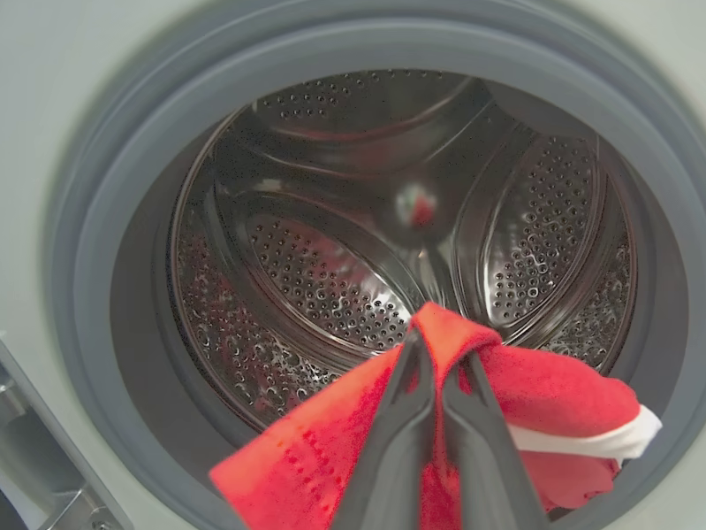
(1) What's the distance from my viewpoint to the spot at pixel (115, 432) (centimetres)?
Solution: 24.3 centimetres, roughly.
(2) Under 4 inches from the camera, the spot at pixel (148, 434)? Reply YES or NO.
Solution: NO
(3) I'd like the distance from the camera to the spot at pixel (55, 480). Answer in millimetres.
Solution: Estimated at 256 millimetres.
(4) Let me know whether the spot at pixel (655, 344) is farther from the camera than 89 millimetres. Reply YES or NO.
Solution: YES
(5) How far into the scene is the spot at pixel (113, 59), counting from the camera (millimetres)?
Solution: Around 171 millimetres.
